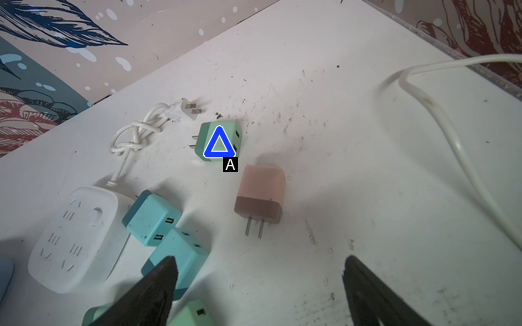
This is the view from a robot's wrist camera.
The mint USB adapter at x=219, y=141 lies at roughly 20.6 cm from the camera.
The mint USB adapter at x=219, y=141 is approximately 5.2 cm in width.
